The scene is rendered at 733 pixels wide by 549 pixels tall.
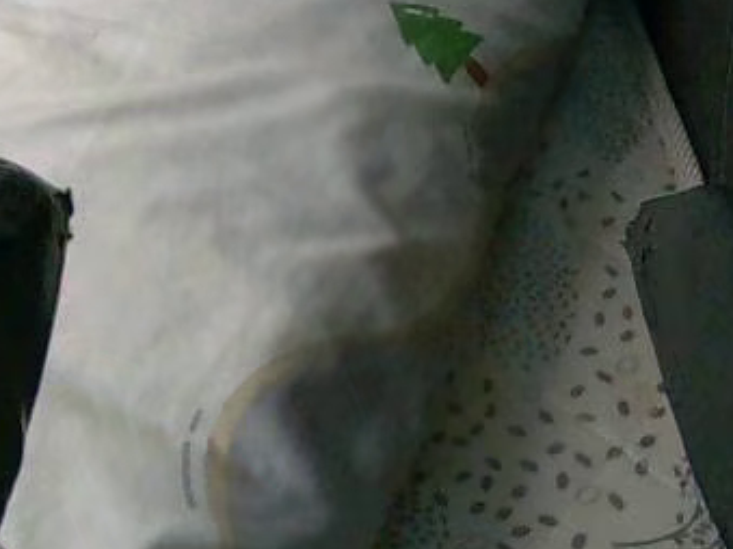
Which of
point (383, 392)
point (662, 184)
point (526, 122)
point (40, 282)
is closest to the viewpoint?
point (40, 282)

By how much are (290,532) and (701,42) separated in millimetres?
361

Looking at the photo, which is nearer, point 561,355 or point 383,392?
point 383,392

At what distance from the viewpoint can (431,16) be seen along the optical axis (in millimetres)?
396

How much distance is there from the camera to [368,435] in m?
0.335

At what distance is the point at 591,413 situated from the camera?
0.446 m

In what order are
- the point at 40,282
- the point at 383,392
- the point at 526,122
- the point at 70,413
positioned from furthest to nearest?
the point at 526,122 → the point at 383,392 → the point at 70,413 → the point at 40,282

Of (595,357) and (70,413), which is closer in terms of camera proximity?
(70,413)

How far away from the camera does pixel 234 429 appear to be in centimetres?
30.2

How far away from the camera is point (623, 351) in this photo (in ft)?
1.518

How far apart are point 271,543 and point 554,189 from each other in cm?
29.5

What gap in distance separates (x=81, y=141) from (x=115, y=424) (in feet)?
0.388

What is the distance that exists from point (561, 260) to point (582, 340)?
1.90 inches

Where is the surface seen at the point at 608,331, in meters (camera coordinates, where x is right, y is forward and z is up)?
(0.122, 0.468, -0.028)

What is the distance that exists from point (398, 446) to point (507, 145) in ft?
0.527

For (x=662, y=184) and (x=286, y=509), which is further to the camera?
(x=662, y=184)

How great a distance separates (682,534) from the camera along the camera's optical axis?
0.416 meters

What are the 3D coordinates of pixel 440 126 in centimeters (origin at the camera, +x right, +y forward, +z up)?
(3.1, 38.0, 6.4)

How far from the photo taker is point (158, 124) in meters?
0.349

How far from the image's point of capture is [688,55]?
0.516m

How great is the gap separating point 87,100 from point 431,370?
18.3 cm

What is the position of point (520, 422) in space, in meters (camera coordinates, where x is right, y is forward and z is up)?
(0.073, 0.445, -0.070)

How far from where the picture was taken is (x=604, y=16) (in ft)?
1.914
